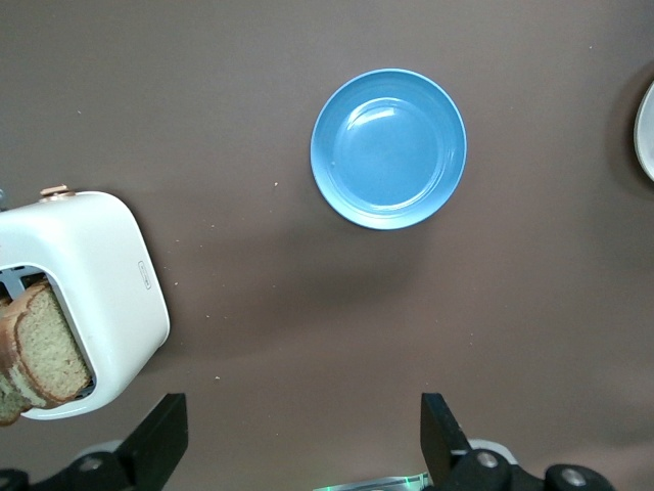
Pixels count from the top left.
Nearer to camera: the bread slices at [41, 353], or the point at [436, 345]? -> The bread slices at [41, 353] is closest.
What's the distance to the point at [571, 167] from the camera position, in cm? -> 53.9 cm.
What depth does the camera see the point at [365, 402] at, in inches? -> Around 24.5 in.
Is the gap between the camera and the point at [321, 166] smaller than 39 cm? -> No
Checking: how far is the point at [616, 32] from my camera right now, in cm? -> The point at [616, 32] sits about 49.7 cm away.
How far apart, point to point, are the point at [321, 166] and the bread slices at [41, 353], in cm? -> Close to 35.6 cm.
